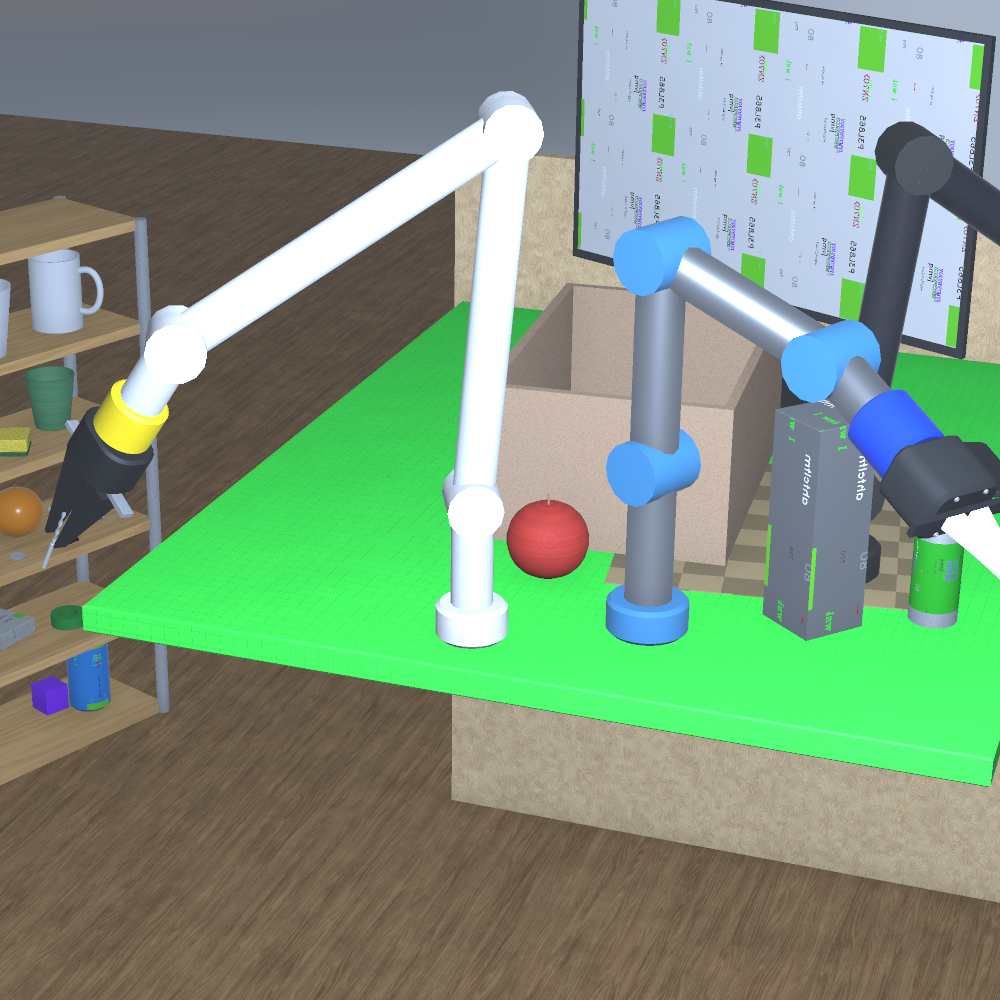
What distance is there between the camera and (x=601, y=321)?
2658mm

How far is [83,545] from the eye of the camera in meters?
3.500

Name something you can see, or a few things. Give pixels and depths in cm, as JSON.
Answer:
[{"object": "box", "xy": [816, 523], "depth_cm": 211.9}]

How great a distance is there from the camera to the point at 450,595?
2.170m

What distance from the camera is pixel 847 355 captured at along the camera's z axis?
77.85 inches

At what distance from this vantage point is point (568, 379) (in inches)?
105.55

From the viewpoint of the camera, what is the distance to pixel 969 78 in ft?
8.236

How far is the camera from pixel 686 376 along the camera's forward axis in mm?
2656

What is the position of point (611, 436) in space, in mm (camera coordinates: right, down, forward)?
(114, -65, 2306)

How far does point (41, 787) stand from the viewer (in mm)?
3491

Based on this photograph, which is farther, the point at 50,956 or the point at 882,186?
the point at 50,956

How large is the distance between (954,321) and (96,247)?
4.042 m

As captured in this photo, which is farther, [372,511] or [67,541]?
[372,511]

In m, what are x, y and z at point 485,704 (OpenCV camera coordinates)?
(-0.022, 0.306, 3.391)

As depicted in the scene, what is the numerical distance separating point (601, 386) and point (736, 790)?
85.8cm

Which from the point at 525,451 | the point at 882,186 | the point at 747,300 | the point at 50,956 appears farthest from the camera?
the point at 50,956

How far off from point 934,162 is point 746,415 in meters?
0.359

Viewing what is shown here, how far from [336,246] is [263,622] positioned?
42.6 centimetres
